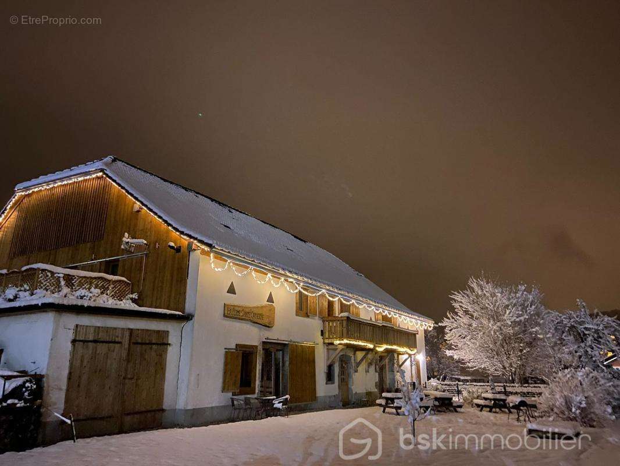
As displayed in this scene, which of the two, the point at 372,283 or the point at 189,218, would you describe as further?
the point at 372,283

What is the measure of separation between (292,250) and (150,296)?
1015 centimetres

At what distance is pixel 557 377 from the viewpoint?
15594mm

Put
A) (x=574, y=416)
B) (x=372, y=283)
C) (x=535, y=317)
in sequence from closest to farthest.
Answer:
(x=574, y=416) < (x=535, y=317) < (x=372, y=283)

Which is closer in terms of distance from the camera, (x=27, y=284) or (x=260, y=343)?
(x=27, y=284)

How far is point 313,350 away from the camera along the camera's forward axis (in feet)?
63.8

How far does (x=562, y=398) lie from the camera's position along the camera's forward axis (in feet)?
45.9

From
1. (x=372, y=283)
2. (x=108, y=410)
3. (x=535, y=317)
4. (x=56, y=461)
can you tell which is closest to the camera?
(x=56, y=461)

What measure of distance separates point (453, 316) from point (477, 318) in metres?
1.96

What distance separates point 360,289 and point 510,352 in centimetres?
1067

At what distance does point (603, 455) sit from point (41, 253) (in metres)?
20.9

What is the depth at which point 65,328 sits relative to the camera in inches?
436

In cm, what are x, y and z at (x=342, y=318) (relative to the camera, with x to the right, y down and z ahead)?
(157, 414, 1991)

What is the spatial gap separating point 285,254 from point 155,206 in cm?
767

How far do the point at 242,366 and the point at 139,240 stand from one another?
6.20 meters

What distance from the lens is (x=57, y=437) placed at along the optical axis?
10.3 m

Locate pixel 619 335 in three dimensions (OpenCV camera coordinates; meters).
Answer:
(16.27, 5.39, 21.52)

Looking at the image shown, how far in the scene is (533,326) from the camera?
26688 mm

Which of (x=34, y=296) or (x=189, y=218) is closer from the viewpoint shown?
(x=34, y=296)

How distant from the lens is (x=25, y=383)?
9.88 m

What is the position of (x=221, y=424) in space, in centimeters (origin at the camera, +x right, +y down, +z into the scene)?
(-293, 633, 1352)

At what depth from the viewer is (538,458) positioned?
29.6 feet

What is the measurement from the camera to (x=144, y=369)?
1254cm
